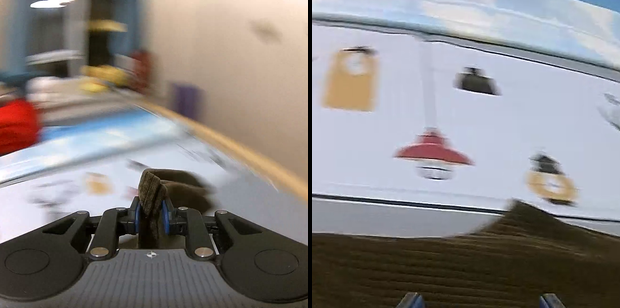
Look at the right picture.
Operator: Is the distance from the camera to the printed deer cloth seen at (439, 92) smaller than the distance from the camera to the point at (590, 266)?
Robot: no
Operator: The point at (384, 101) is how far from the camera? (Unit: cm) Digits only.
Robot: 47.6
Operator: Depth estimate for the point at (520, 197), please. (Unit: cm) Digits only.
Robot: 42.8
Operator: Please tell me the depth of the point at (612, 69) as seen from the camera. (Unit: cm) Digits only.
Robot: 73.3
